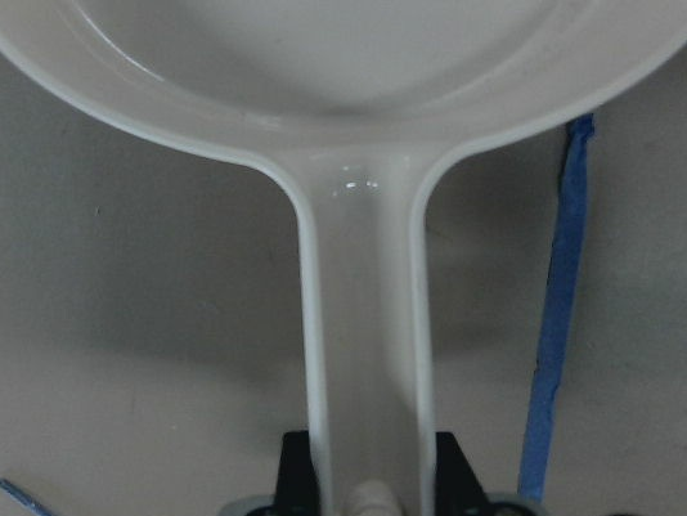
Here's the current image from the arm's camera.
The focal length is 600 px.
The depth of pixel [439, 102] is 19.3 centimetres.
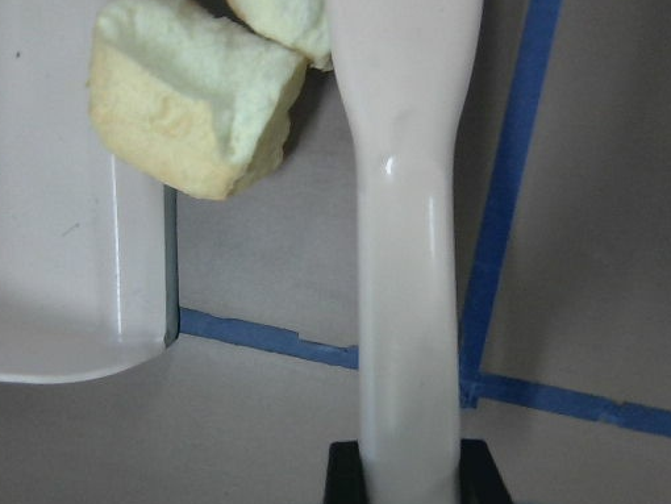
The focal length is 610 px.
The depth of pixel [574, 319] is 20.1 centimetres.
